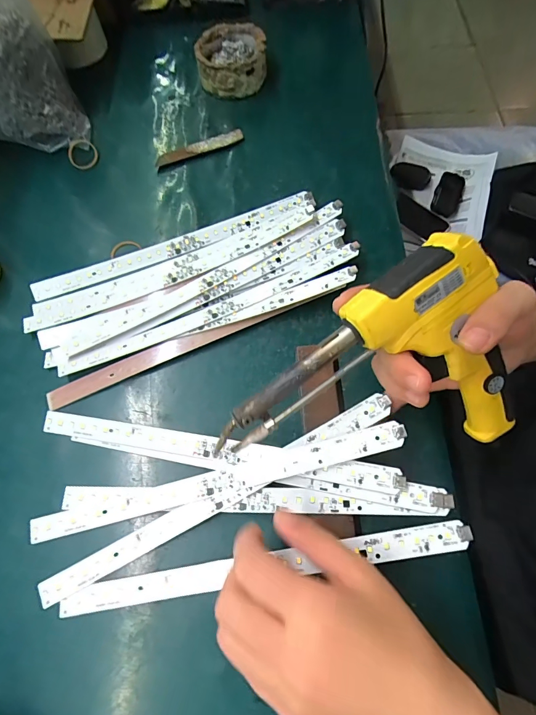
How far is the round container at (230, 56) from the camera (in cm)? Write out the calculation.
Edges: (230, 23), (230, 98)
True size: about 9.1 cm
Size in pixels = 98 - 23 = 75 px
Focal length: about 370 px
Depth = focal length * true size / size in pixels = 370 * 9.1 / 75 = 44.9 cm
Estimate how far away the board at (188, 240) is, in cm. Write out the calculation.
Edges: (33, 297), (313, 201)
True size: about 29.4 cm
Size in pixels = sqrt((313 - 33)^2 + (297 - 201)^2) = 296 px
Depth = focal length * true size / size in pixels = 370 * 29.4 / 296 = 36.8 cm
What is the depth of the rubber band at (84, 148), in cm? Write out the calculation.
Edges: (83, 138), (83, 171)
True size: about 3.7 cm
Size in pixels = 171 - 138 = 33 px
Depth = focal length * true size / size in pixels = 370 * 3.7 / 33 = 41.5 cm
